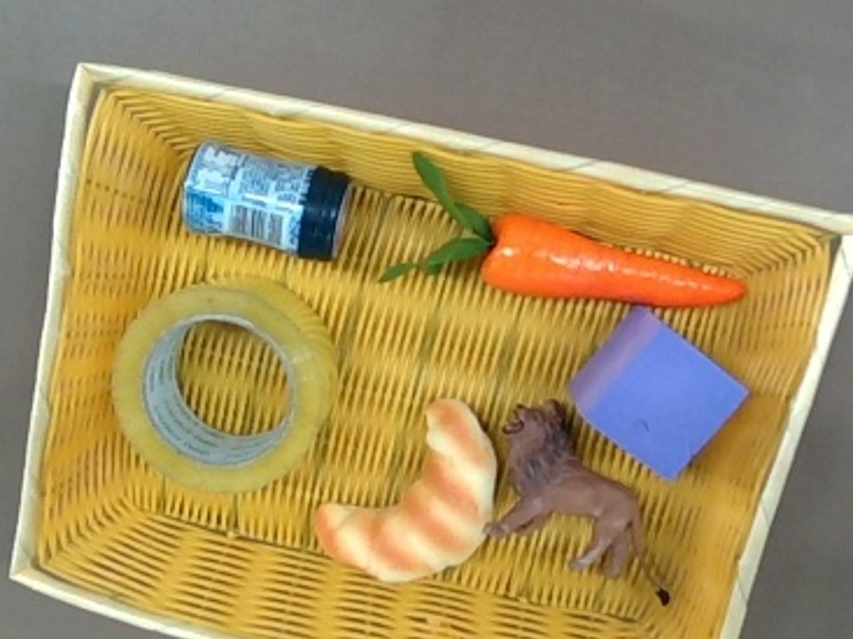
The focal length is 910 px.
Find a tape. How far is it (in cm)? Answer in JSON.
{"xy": [187, 451], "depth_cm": 48.0}
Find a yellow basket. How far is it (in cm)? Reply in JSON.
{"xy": [509, 633], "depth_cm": 51.7}
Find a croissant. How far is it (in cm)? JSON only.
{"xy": [399, 544], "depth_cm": 50.0}
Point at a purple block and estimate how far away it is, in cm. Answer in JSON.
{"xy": [649, 388], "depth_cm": 44.9}
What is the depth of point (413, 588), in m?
0.533
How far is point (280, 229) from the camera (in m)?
0.452
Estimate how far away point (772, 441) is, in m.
0.457
